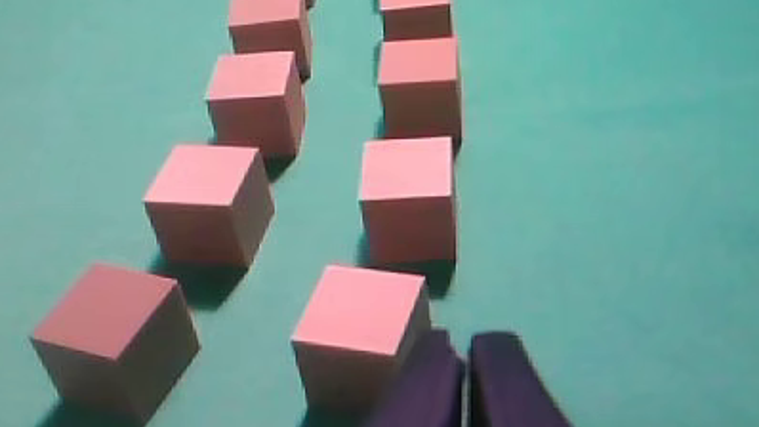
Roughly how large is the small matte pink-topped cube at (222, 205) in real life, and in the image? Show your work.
Physical size ~ 4.4 cm
Endpoints: (145, 201), (273, 208)
Size in the image = sqrt((273 - 145)**2 + (208 - 201)**2) = 128 px
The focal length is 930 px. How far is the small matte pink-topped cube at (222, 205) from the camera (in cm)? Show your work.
Depth = focal length * physical size / size in the image = 930 * 4.4 / 128 = 32.0 cm
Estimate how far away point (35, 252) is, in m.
0.330
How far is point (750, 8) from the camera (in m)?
0.436
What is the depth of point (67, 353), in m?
0.258
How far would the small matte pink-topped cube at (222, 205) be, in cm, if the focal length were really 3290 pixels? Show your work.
Depth = focal length * physical size / size in the image = 3290 * 4.4 / 128 = 113.1 cm
